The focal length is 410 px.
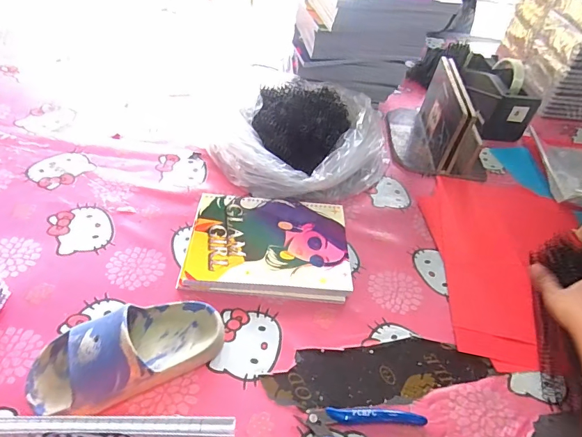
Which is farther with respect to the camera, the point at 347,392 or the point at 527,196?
the point at 527,196

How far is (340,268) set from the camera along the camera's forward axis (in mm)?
502

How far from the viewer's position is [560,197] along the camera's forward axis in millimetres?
660

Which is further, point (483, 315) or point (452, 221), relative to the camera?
point (452, 221)

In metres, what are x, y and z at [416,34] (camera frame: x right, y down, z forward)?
(0.214, -0.313, 0.693)

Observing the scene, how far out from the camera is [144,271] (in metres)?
0.490

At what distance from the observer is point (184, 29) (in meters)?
1.113

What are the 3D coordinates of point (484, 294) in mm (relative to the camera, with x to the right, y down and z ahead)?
(245, 96, 517)

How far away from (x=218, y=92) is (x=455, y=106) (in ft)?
1.459

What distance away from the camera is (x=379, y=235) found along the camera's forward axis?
1.889 ft

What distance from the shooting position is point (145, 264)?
1.630 ft

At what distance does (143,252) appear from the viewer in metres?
0.509

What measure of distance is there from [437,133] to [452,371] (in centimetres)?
42.0

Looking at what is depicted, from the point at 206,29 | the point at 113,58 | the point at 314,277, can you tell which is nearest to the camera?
the point at 314,277

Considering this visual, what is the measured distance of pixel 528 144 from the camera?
788 millimetres

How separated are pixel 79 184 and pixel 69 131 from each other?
5.08 inches

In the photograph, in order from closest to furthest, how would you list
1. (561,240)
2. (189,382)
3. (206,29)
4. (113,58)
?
(189,382) → (561,240) → (113,58) → (206,29)

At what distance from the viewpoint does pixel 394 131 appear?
0.915 meters

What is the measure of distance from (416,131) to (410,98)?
105 millimetres

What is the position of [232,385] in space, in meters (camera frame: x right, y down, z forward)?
(-0.058, 0.167, 0.407)

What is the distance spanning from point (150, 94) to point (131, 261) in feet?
1.329

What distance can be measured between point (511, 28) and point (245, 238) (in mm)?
979
